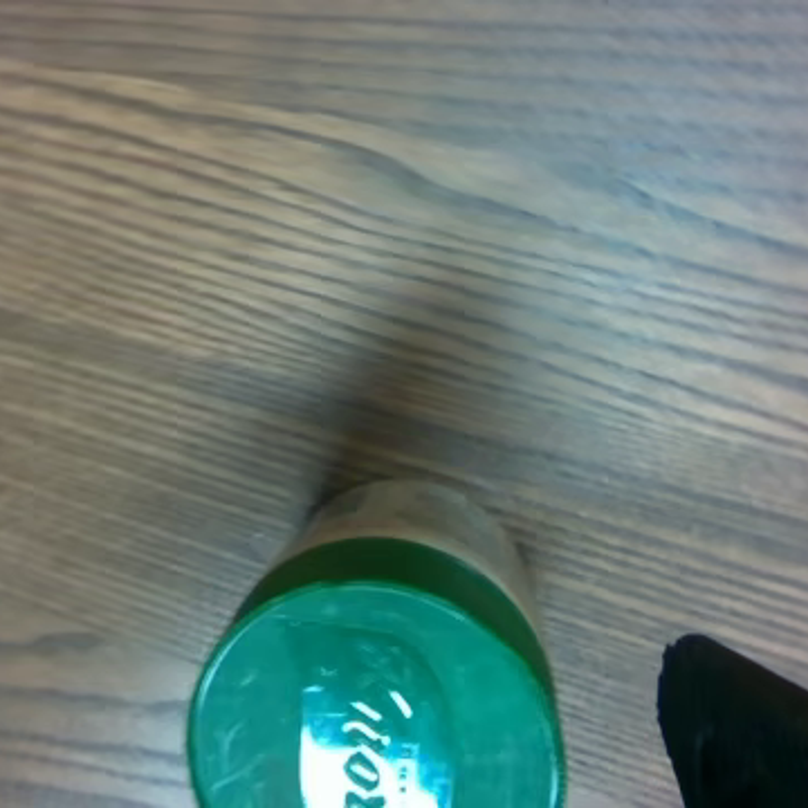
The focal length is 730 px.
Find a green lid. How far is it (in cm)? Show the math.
Pixel: (373, 708)
Opposite edges: (196, 694), (548, 694)
Size in the image = 548 - 196 = 352 px
True size ≈ 5.7 cm
Depth = focal length × true size / size in the image = 730 × 5.7 / 352 = 11.8 cm
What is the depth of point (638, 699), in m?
0.198
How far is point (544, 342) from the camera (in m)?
0.194
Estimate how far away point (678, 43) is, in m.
0.181
